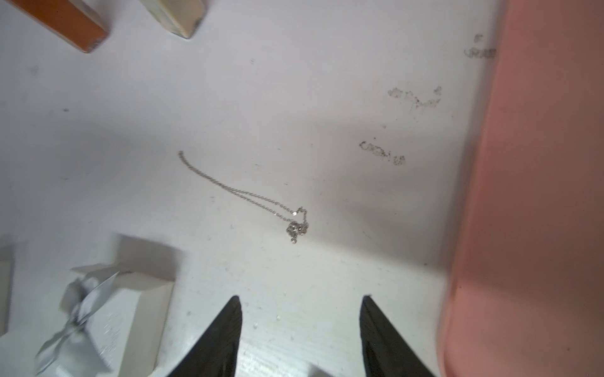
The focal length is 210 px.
To hide the part of the ribboned box at [107, 314], which half of the photo should you cover, the right or left? left
In a top-bottom mirrored copy of this photo, which side shows the ribboned box at [107, 314], right or left? left
